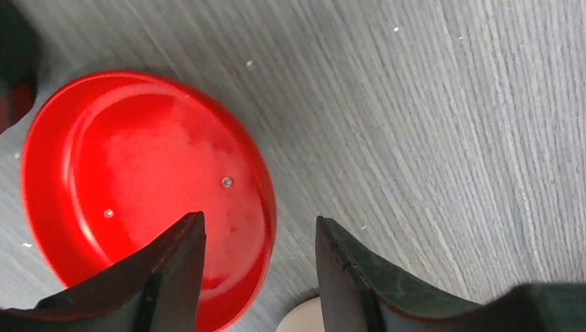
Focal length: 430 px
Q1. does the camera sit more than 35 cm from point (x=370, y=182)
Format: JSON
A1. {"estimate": false}

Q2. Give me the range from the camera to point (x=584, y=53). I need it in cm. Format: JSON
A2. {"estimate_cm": 14.4}

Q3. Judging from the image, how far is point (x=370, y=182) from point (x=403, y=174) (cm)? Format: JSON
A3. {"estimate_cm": 1.4}

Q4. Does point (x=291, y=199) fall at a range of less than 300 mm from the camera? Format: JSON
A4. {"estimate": true}

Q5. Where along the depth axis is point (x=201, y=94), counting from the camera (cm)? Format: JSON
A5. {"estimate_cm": 15.2}

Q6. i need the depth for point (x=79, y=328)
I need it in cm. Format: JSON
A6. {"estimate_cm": 4.8}

